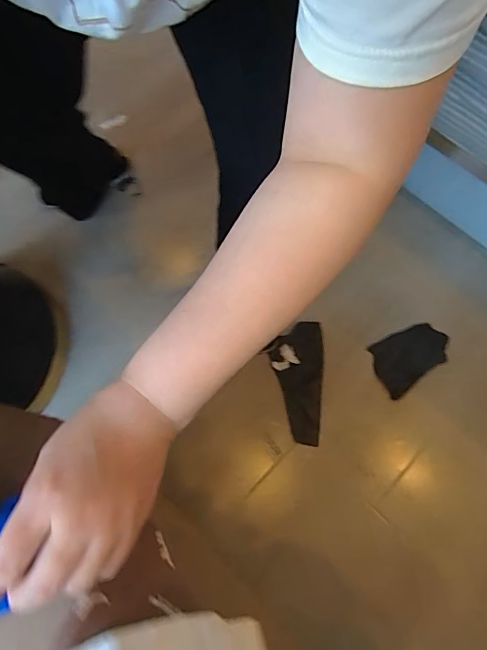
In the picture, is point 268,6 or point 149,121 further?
point 149,121

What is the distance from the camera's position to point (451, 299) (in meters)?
0.912

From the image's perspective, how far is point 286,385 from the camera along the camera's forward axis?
2.872 ft

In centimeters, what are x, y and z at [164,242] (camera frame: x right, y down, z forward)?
(-21.2, -22.1, 107.8)

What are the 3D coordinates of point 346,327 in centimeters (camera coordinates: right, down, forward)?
(23.1, 0.6, 90.6)

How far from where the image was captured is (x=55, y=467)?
0.707 ft

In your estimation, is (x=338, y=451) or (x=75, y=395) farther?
(x=75, y=395)

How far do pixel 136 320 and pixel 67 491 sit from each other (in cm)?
84.7

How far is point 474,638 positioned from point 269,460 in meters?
0.482

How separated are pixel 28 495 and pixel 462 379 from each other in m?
0.900

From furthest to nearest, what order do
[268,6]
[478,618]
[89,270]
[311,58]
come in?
1. [89,270]
2. [478,618]
3. [268,6]
4. [311,58]

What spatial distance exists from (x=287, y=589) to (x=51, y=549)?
656mm

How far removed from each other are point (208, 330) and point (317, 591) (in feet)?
2.288

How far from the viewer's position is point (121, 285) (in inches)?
40.51

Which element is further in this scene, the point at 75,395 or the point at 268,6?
the point at 75,395

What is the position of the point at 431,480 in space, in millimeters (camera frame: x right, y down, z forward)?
(388, 321, 833)

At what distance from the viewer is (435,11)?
17.9 cm

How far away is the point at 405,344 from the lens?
904 millimetres

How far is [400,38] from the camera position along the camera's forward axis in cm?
18.8

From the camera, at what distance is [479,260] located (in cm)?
95.2

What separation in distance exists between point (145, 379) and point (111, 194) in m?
0.909

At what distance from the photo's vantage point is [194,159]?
1.079 m

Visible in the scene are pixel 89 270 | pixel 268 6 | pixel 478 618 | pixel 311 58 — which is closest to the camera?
pixel 311 58
